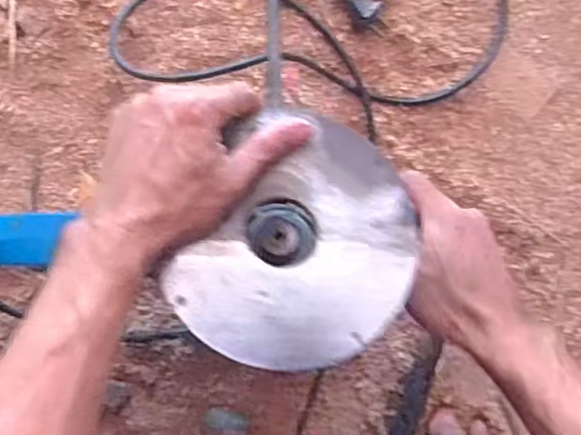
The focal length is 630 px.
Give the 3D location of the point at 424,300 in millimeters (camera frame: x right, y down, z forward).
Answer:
(82, 50, 432)

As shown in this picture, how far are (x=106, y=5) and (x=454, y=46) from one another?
34.0 centimetres

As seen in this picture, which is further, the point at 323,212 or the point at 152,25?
the point at 152,25

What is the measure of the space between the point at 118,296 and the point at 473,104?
43.4 cm

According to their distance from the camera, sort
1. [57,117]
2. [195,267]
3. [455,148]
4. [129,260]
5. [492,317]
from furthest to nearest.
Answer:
[455,148] → [57,117] → [492,317] → [195,267] → [129,260]

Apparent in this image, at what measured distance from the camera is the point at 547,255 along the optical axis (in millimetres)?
659

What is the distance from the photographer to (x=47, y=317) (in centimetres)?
32.2

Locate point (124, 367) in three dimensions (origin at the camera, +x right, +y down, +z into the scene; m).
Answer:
(-0.149, 0.131, 0.571)

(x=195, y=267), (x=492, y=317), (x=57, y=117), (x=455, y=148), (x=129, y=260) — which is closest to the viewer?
(x=129, y=260)

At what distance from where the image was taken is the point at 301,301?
1.258 feet

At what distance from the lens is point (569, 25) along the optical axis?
66.7cm

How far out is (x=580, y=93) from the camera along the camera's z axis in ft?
2.211

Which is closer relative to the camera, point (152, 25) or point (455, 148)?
point (152, 25)

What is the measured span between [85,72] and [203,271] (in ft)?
0.906

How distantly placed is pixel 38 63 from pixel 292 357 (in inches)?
13.58

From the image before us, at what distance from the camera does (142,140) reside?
0.351 metres

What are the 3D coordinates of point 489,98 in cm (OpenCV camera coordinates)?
(19.1, -11.9, 64.3)

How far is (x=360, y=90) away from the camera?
603mm

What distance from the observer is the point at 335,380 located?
24.27 inches

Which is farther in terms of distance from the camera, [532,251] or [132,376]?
[532,251]

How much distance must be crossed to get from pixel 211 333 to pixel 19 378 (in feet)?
0.363

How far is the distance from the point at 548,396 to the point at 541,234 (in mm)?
288

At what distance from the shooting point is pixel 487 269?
0.440 meters
